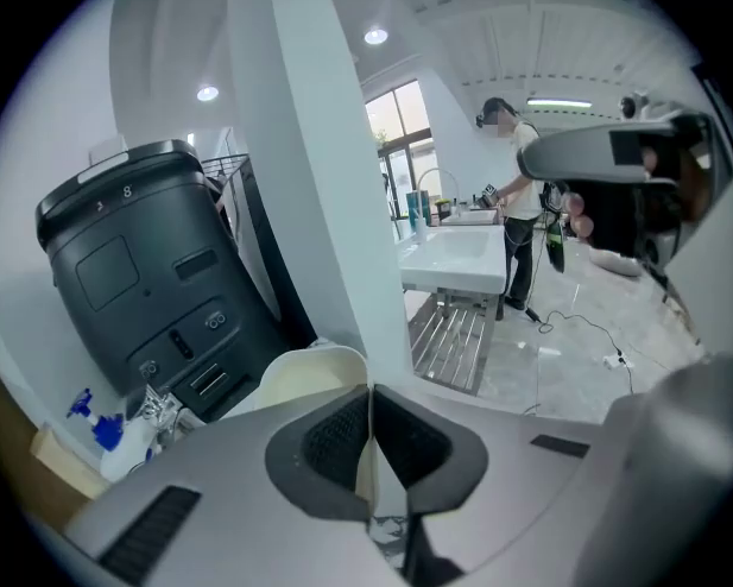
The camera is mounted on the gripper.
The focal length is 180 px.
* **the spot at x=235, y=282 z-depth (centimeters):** 47.6
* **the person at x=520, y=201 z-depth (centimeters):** 84.4
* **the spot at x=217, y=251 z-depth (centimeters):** 42.1
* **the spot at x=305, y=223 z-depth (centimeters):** 33.3
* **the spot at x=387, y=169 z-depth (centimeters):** 461.1
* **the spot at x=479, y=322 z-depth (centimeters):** 108.3
